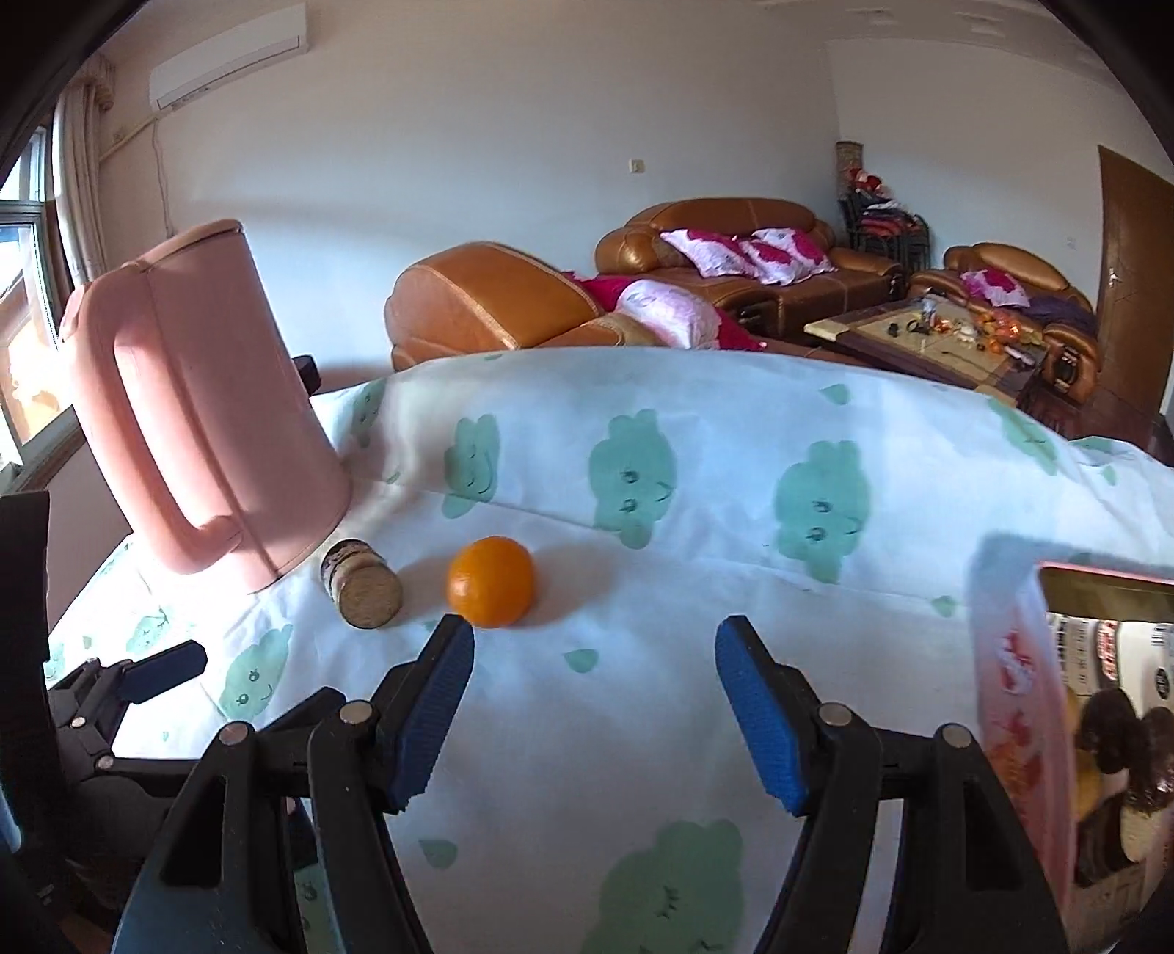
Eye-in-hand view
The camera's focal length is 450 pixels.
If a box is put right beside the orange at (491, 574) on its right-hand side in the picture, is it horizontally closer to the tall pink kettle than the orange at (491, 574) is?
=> no
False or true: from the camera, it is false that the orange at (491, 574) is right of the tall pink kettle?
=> false
